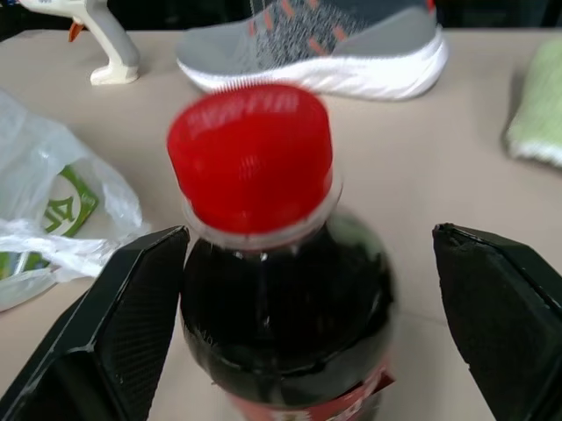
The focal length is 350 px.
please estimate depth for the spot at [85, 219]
237mm.
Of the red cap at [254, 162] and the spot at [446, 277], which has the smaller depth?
The red cap at [254, 162].
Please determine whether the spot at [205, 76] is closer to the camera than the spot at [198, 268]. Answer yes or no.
No.
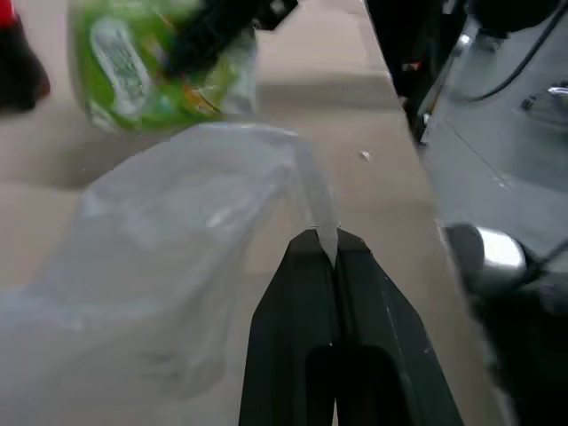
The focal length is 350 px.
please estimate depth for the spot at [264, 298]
69mm.
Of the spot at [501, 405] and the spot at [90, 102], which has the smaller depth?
The spot at [501, 405].
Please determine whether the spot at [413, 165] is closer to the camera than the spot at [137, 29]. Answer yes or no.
No.
